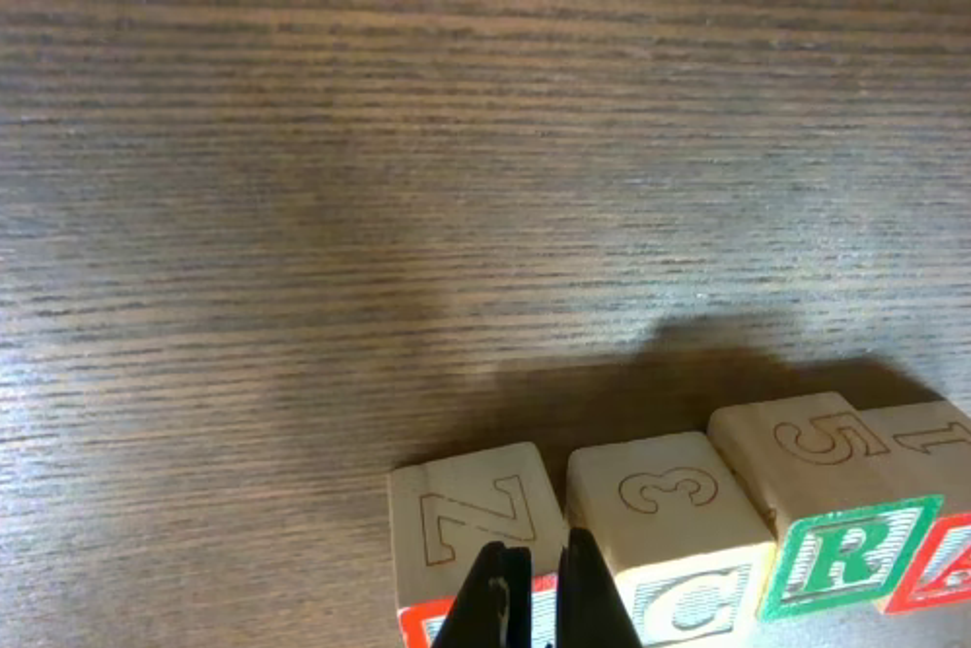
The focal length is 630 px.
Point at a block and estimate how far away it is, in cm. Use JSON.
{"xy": [802, 450], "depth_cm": 11.9}
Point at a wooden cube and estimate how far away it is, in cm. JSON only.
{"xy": [656, 497], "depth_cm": 11.6}
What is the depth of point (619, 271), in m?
0.11
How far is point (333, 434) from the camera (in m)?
0.11
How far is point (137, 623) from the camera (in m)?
0.13
